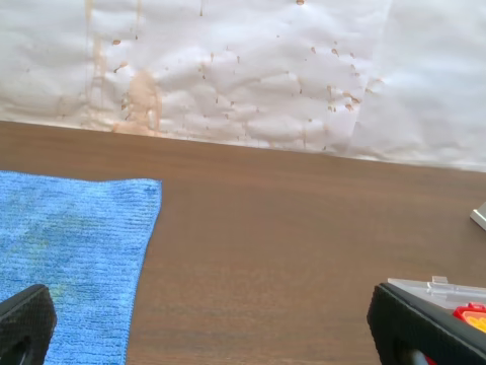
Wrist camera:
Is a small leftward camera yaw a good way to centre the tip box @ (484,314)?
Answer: No
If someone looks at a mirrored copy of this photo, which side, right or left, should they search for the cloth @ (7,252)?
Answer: Right
